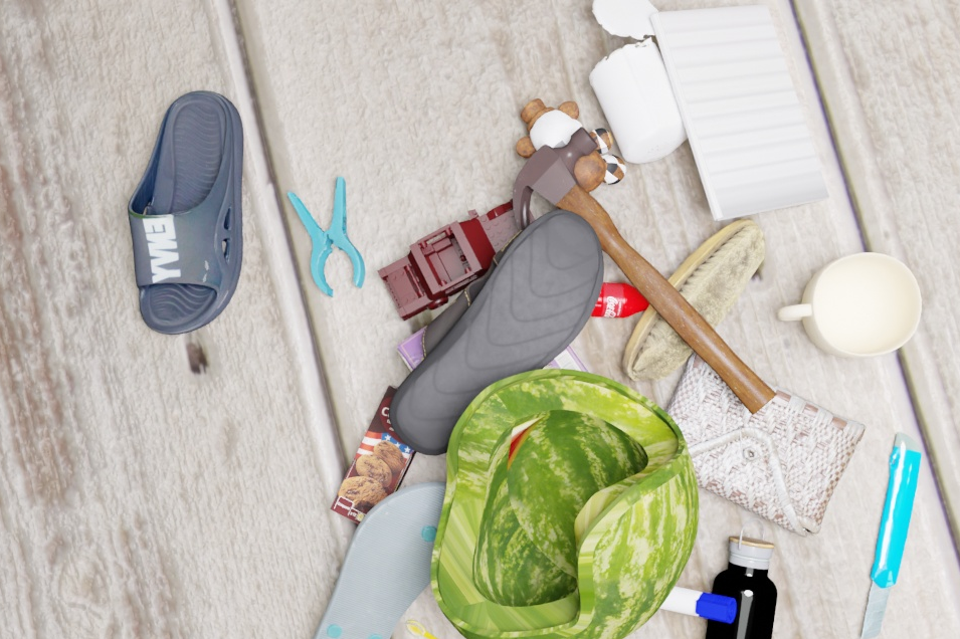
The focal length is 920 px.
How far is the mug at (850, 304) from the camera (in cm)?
87.4
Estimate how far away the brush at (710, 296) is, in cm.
90.7
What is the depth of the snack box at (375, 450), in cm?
95.5
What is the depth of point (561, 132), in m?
0.903
